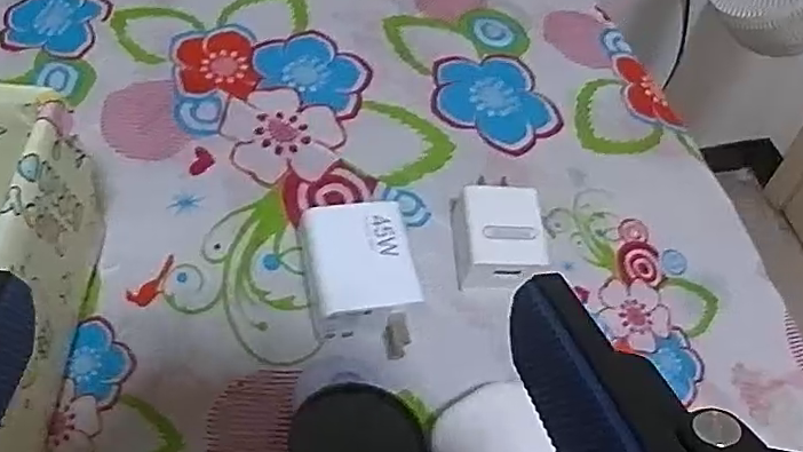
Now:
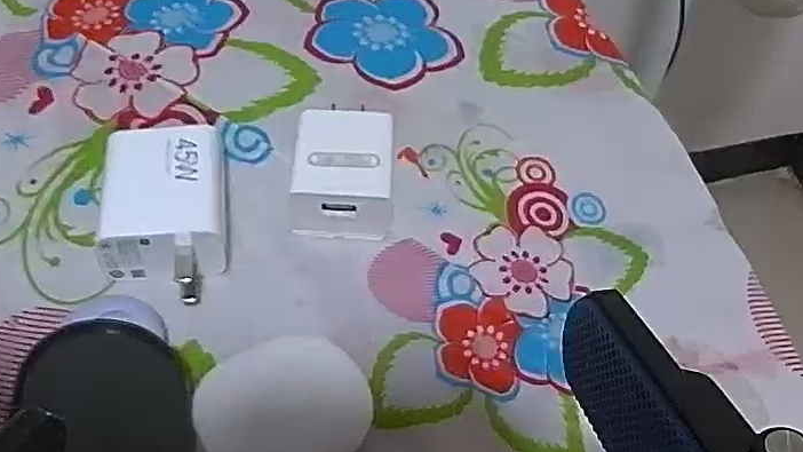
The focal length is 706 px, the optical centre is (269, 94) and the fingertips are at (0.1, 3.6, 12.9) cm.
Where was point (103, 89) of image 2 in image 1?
[258, 150]
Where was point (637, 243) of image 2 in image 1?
[710, 289]
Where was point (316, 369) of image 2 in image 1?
[519, 410]
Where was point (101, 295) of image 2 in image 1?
[315, 356]
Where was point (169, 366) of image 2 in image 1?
[407, 420]
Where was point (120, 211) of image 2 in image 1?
[340, 286]
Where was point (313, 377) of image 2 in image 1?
[518, 417]
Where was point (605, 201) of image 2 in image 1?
[685, 256]
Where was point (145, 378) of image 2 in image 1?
[394, 434]
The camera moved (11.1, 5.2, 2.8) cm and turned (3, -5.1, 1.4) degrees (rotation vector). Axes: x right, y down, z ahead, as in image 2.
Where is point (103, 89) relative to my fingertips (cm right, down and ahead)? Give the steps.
Match in image 1: (258, 150)
Lens distortion: small
With the camera's turn undone = (258, 150) rotated by (-3, 5.1, -1.4) degrees = (323, 187)
Shift in x = 323 − 103 = 220 px
Pixels from centre = 323 − 269 = 54 px
Depth = (focal length × move right − pixels from centre × move ahead) / shift = (706 × 11.1 − 54 × 2.8) / 220 = (7836.6 − 151.2) / 220 = 7685.4 / 220 = 34.9 cm
Right of the camera ≈ -8.4 cm
Down from the camera ≈ -0.2 cm
From the fingertips = (right, down, depth) − fingertips = (-8.4, -0.2, 34.9) − (0.1, 3.6, 12.9) = (-8.5, -3.8, 22.0) cm
Between the fingers? no
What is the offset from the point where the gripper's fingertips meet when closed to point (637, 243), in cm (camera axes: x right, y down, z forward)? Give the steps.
Match in image 1: (710, 289)
Lens distortion: too large to triangulate
Depth by eye ≈ 24.8 cm
Right of the camera ≈ 14.6 cm
Down from the camera ≈ 5.9 cm
From the fingertips = (right, down, depth) − fingertips = (14.6, 5.9, 24.8) − (0.1, 3.6, 12.9) = (14.5, 2.3, 11.9) cm
Between the fingers? no
